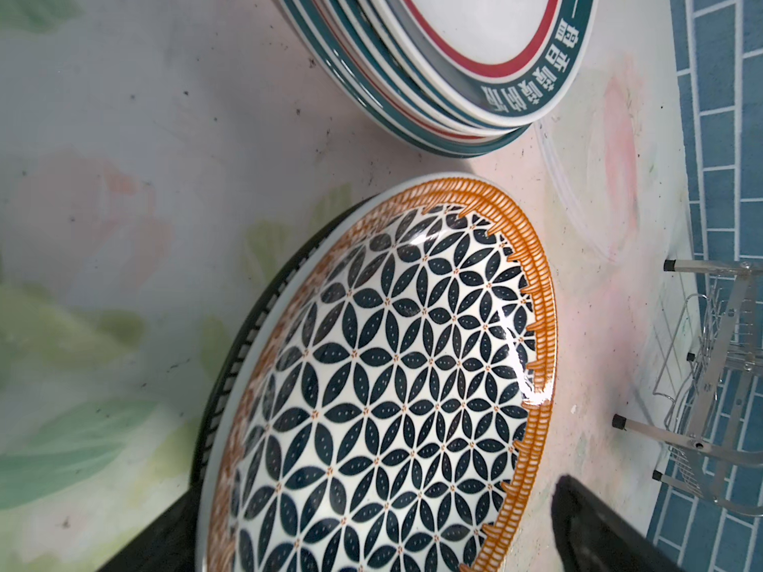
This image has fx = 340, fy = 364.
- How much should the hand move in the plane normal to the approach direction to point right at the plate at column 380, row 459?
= left 0.2 centimeters, down 5.5 centimeters
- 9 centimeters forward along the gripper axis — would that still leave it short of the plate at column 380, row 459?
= no
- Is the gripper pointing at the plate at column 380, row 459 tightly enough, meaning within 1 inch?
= no
